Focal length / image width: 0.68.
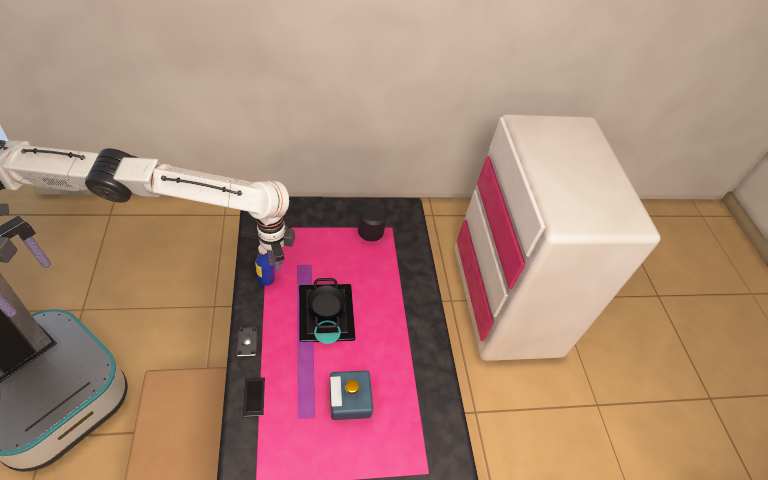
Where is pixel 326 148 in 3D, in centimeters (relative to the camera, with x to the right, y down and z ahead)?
(-31.1, -49.5, 286.4)

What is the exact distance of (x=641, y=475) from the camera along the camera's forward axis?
2.320 meters

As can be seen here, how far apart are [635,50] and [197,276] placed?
2445 millimetres

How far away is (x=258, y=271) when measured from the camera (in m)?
1.742

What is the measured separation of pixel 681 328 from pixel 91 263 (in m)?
3.099

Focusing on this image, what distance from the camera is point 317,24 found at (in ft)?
7.587

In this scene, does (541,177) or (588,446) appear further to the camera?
(588,446)

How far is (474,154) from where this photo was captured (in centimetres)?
301.2

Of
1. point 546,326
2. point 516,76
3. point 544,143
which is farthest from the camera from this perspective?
point 516,76

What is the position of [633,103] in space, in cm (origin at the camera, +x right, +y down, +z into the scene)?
(133.9, -73.2, 284.3)

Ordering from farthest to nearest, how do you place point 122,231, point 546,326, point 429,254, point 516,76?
point 122,231
point 516,76
point 546,326
point 429,254

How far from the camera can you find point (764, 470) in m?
2.401

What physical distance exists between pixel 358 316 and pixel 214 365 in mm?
989

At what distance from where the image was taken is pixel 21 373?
6.628 ft

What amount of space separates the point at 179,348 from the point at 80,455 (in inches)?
21.85

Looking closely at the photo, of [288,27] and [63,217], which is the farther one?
[63,217]

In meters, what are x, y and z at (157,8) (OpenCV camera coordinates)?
(-0.935, -0.955, 2.186)

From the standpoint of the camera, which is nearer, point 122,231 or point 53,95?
point 53,95

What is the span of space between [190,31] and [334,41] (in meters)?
0.618

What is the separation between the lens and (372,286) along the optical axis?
1.846m

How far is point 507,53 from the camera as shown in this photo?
8.281ft

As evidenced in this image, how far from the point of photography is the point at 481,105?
108.18 inches

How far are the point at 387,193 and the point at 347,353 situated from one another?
1648 millimetres
